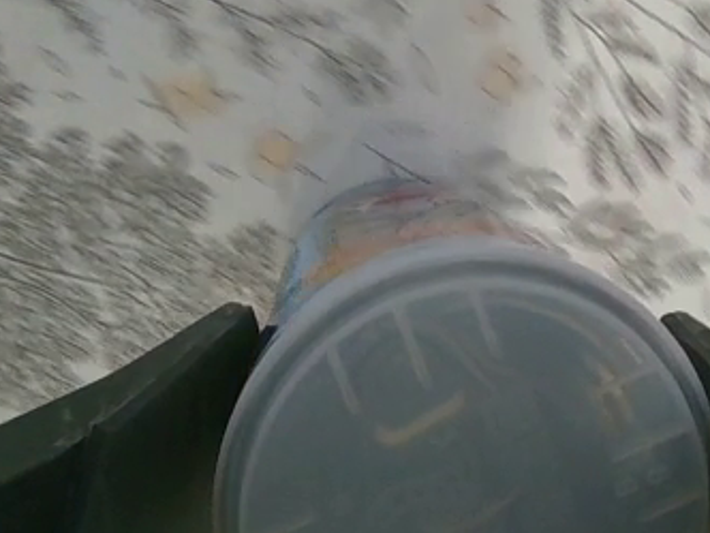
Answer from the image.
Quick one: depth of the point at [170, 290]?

0.243 m, roughly.

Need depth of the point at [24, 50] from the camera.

Maybe 0.232 m.

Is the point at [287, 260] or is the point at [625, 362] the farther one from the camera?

the point at [287, 260]

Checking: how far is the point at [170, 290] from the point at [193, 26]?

Close to 0.073 m.

